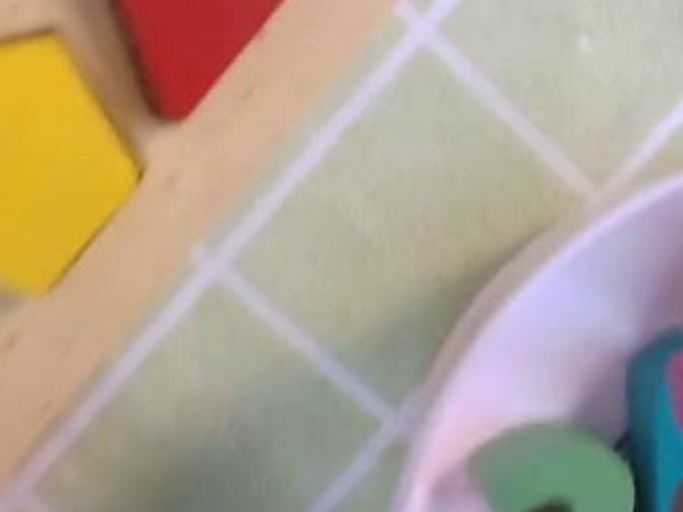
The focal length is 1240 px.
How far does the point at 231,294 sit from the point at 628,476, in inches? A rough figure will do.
Approximately 3 in.

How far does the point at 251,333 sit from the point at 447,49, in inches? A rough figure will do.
Approximately 2 in.

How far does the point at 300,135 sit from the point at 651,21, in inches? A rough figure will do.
Approximately 2 in.

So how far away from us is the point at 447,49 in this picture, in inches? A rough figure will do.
Approximately 8 in.

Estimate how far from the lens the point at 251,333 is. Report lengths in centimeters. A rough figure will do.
Approximately 20 cm.

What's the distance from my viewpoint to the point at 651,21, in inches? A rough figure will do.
Approximately 8 in.

